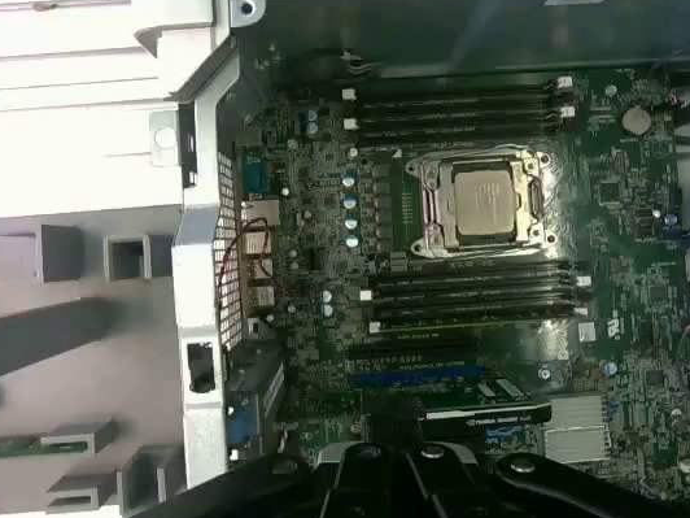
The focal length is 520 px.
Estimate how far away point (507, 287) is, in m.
0.356
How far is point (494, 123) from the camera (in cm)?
36.0
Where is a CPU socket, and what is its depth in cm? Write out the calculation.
Position in the image: (483, 194)
Edges: (423, 205), (542, 198)
Size in pixels = √((542 − 423)² + (205 − 198)²) = 119 px
Real size ≈ 8.3 cm
Depth = focal length × real size / size in pixels = 520 × 8.3 / 119 = 36.3 cm
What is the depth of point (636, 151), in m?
0.364
